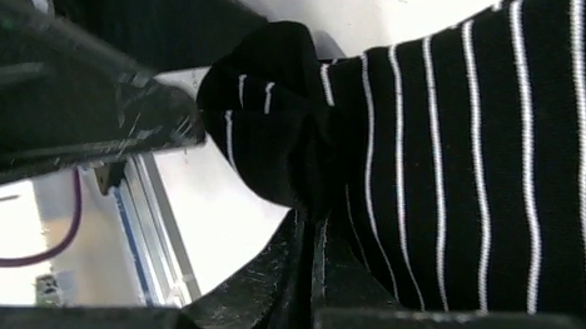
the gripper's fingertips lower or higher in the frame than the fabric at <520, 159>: lower
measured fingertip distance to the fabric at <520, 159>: 7.0 cm
